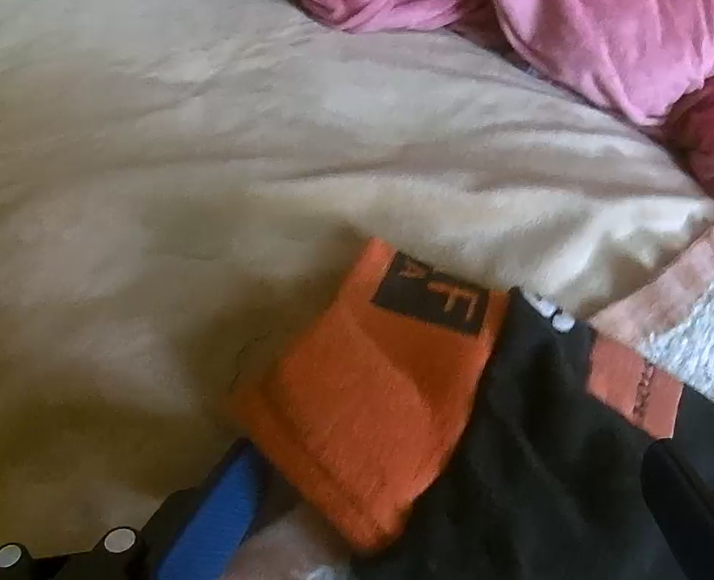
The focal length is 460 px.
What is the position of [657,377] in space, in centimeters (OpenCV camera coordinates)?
(10.4, 3.0, 13.4)

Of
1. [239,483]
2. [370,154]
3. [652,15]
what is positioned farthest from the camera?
[652,15]

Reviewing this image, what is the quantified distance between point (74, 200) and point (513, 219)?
0.526ft

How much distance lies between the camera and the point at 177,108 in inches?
6.88

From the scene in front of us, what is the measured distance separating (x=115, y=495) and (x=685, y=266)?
0.237 metres

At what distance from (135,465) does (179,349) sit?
3.2 cm

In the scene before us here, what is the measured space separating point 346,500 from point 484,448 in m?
0.039

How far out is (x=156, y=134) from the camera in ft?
0.530

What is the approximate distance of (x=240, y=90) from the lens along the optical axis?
191 millimetres

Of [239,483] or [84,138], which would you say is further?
[84,138]

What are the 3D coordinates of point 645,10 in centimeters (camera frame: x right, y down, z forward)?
(16.4, -17.9, 20.4)

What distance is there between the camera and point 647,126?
11.40 inches

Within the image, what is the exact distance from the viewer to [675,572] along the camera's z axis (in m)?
0.093

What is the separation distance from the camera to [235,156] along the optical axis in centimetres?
16.1

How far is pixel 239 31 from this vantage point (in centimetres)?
22.6

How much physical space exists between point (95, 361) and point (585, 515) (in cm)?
13.6

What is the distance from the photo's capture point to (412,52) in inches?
9.85

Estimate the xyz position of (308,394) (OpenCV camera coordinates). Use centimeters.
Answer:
(-1.1, 2.2, 9.8)

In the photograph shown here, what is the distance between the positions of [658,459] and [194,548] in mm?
101

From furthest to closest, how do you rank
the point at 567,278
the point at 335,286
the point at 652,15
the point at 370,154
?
the point at 652,15
the point at 370,154
the point at 567,278
the point at 335,286

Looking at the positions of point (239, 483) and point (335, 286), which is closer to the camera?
point (239, 483)

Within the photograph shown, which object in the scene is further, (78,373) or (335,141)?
(335,141)

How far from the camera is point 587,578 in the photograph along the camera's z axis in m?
0.091
